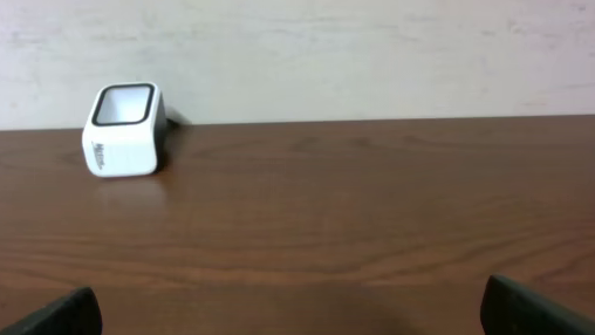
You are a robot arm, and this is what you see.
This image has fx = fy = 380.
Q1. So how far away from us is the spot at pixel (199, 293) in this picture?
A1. 30.9 centimetres

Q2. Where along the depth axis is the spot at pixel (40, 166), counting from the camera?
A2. 49.5 centimetres

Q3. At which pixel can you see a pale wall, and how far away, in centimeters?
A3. (381, 27), 54.4 centimetres

